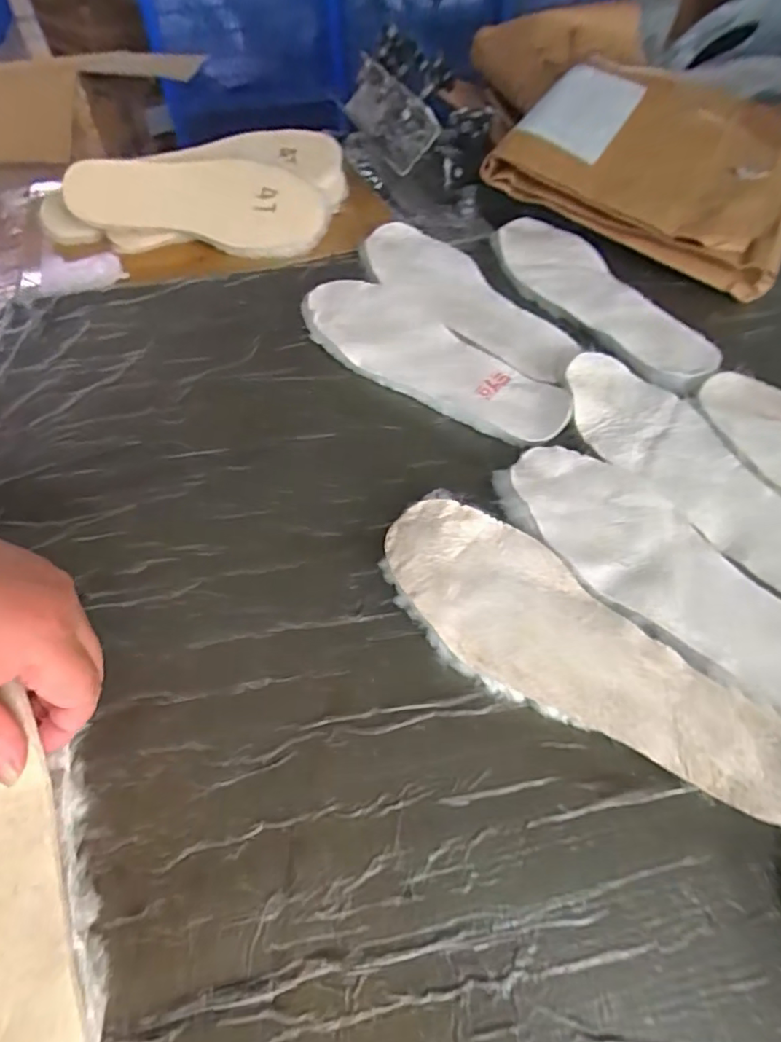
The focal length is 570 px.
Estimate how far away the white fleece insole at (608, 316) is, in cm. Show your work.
Endpoints: (497, 229), (712, 374)
Real span ≈ 23.7 cm
Apparent span = √((712 − 497)² + (374 − 229)²) = 259 px
Depth = focal length × real span / apparent span = 570 × 23.7 / 259 = 52.2 cm
